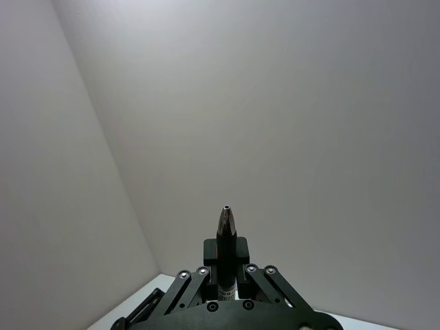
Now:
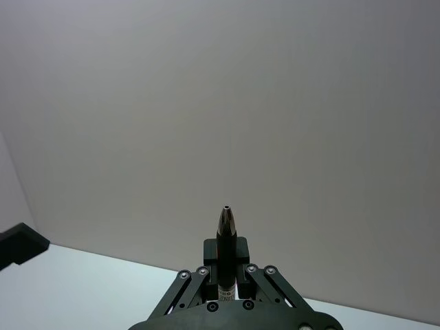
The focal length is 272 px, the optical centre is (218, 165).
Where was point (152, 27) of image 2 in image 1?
[227, 94]
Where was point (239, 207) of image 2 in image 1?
[328, 242]
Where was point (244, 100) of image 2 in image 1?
[317, 145]
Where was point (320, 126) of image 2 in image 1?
[399, 160]
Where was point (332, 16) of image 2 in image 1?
[391, 60]
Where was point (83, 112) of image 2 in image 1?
[179, 168]
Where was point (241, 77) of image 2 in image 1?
[311, 125]
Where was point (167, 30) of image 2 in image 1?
[239, 95]
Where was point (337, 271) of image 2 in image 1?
out of view
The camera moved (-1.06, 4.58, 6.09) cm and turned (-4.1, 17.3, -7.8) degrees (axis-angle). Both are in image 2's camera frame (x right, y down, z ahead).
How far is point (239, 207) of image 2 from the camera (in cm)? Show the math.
Same point in image 1: (328, 242)
Lens distortion: small
Without the rotation = (328, 242) rotated by (4.1, -17.3, 7.8) degrees = (231, 225)
Parallax in y = 225 - 207 = 18 px
Pixels from centre = 225 - 165 = 60 px
Depth = (focal length * move down - pixels from centre * move ahead) / parallax = (272 * 4.58 - 60 * 6.09) / 18 = (1245.76 - 365.4) / 18 = 880.36 / 18 = 48.9 cm
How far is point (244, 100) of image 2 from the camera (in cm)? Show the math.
Same point in image 1: (317, 145)
Lens distortion: small
Without the rotation = (317, 145) rotated by (4.1, -17.3, 7.8) degrees = (234, 135)
Parallax in y = 135 - 100 = 35 px
Pixels from centre = 135 - 165 = -30 px
Depth = (focal length * move down - pixels from centre * move ahead) / parallax = (272 * 4.58 - (-30) * 6.09) / 35 = (1245.76 - (-182.7)) / 35 = 1428.46 / 35 = 40.8 cm
